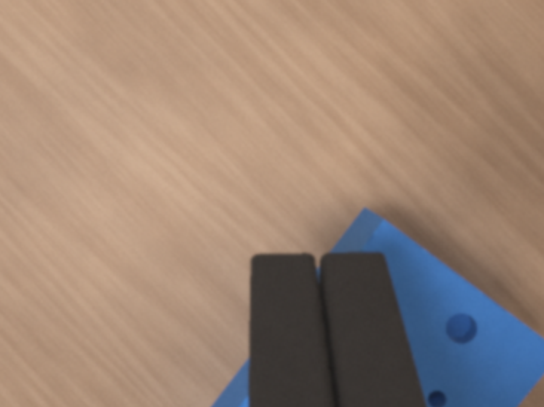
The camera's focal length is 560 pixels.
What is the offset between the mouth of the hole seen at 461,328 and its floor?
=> 0.2 inches
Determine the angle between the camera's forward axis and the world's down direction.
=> 5°
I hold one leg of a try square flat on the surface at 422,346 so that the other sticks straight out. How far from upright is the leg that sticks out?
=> 0°
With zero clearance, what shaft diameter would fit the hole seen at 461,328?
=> 0.3 inches
